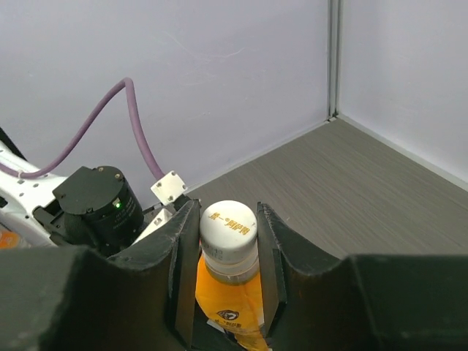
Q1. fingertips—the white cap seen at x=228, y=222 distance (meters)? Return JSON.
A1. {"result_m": 0.016}

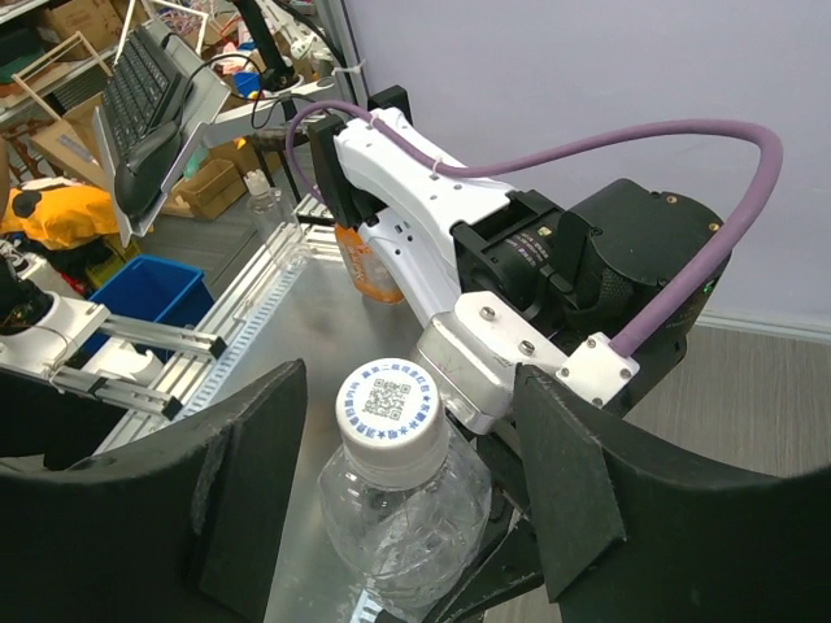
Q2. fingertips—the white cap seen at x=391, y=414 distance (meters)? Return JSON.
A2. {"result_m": 0.020}

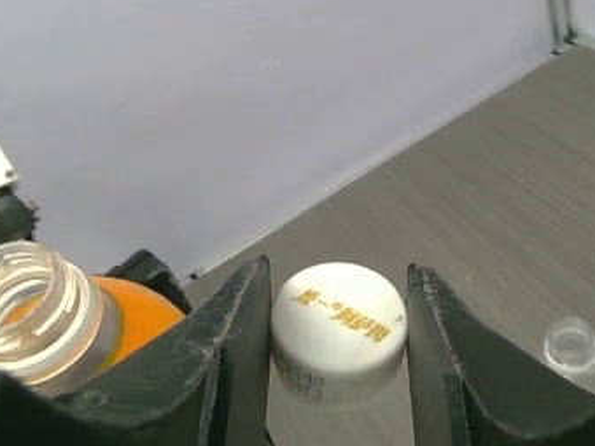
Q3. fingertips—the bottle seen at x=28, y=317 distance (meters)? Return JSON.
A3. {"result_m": 0.070}

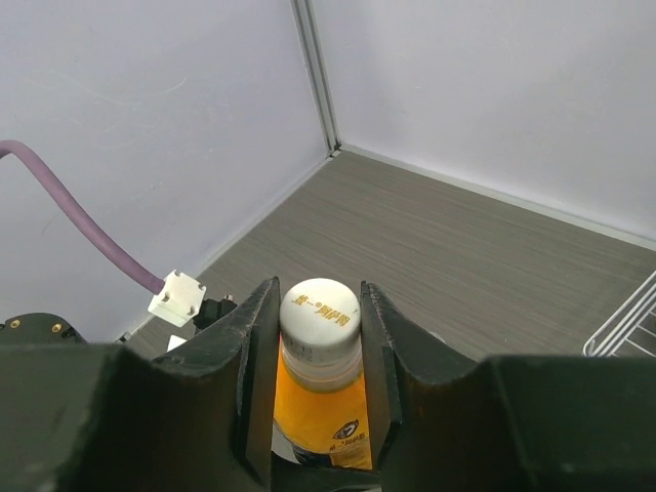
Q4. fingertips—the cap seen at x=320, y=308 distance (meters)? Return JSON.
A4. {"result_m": 0.011}

